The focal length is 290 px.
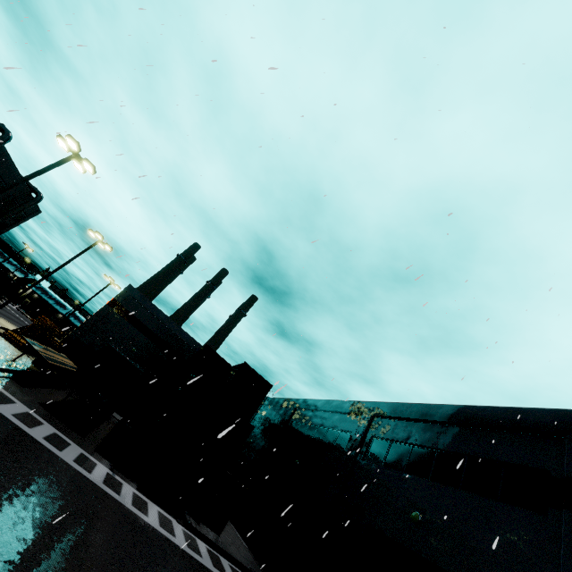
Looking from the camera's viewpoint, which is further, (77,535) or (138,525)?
(138,525)

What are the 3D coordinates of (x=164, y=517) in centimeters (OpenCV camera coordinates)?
(-538, 1019, 1261)

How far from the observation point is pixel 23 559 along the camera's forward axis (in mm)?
5160

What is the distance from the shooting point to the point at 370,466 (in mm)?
15953

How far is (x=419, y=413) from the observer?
15.7m

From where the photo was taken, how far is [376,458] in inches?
637

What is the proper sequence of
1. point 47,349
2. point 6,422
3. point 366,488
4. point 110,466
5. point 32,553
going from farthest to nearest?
point 47,349, point 366,488, point 110,466, point 6,422, point 32,553

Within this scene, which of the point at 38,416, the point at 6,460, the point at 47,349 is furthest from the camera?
the point at 47,349

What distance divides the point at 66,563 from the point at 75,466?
586 centimetres

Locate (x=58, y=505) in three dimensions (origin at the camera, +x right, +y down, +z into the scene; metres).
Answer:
(-5.95, 5.74, 7.48)

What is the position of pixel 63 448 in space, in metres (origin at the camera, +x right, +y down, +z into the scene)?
(-8.78, 6.42, 11.31)

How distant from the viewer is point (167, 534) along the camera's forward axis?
11.2 meters

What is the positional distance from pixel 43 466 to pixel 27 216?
60068mm

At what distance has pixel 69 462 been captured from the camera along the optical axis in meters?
10.4

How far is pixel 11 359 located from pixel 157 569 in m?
15.6

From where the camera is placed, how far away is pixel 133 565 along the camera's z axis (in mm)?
7527

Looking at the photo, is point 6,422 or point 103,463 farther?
point 103,463

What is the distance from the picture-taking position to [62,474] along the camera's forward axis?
363 inches

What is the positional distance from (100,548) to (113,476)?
633cm

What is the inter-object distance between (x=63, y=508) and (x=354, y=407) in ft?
56.5

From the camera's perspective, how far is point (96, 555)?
22.2 feet

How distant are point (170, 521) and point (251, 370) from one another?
8.43 metres

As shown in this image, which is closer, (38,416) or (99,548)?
(99,548)
